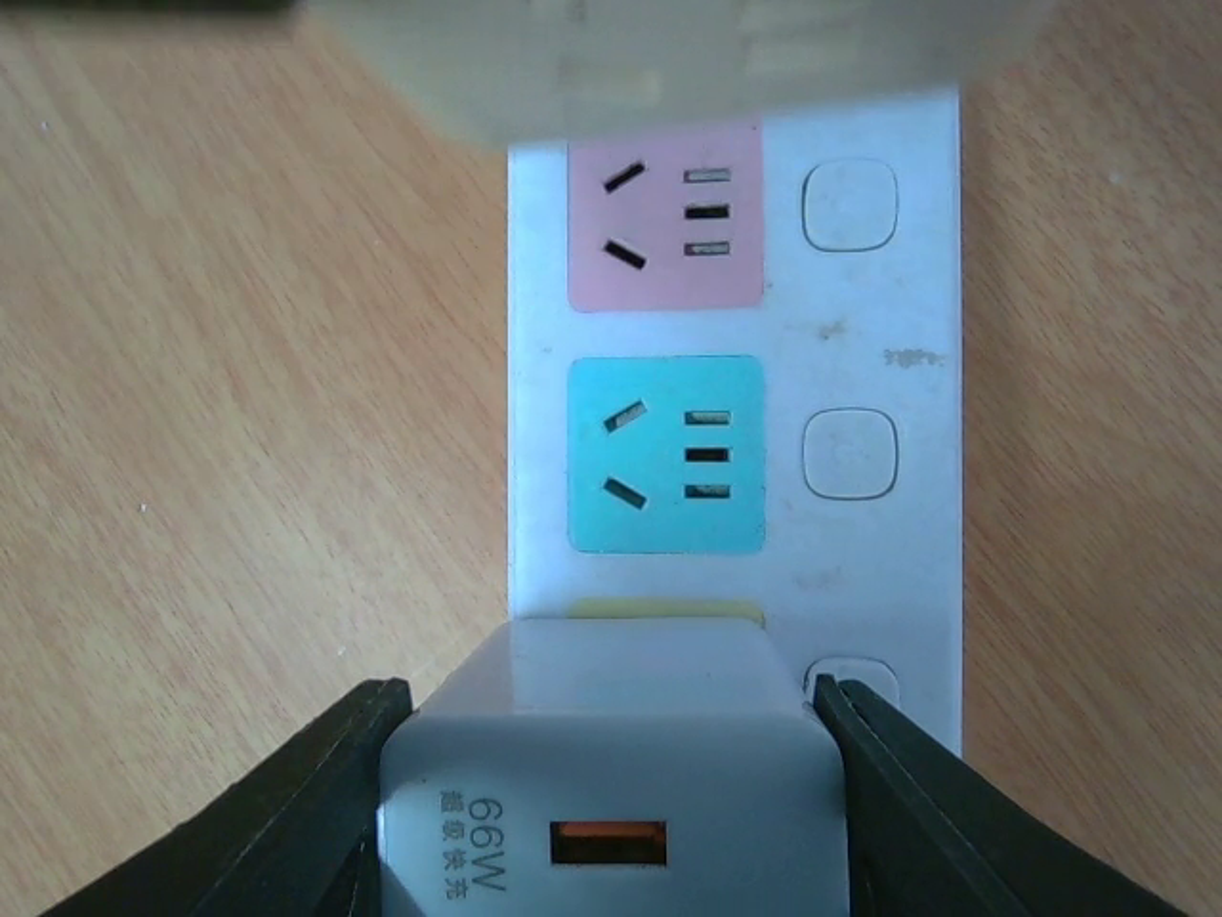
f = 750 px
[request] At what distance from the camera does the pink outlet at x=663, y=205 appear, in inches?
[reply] about 5.1 inches
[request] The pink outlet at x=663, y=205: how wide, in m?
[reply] about 0.033 metres
